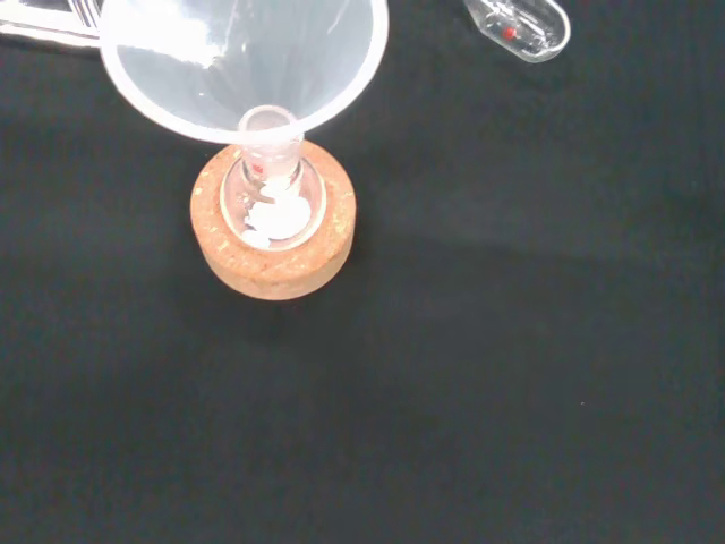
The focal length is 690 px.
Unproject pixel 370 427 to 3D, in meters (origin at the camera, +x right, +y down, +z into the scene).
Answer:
(0.002, 0.073, 0.326)

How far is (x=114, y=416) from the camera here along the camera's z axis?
31.8 cm

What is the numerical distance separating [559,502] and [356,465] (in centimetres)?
9.5

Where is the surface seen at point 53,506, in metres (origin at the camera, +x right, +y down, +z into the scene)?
(-0.135, 0.101, 0.302)

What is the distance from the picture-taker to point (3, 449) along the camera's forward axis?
1.011 feet

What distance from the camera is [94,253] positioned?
345 mm

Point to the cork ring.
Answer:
(273, 243)

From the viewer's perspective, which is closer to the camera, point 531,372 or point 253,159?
point 253,159

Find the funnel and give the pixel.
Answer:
[244,68]

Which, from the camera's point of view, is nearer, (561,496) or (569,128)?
(561,496)

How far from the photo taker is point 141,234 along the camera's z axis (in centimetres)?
35.1

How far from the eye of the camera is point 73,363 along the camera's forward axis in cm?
32.5

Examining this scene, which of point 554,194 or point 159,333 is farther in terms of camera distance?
point 554,194

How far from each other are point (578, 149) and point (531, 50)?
0.223ft

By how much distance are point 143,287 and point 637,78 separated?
1.007 ft

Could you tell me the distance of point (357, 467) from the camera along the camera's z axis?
319mm

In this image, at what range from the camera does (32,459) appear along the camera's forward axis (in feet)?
1.009

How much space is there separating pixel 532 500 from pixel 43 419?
0.739 ft

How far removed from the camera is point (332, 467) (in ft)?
1.043

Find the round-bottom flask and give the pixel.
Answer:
(270, 203)
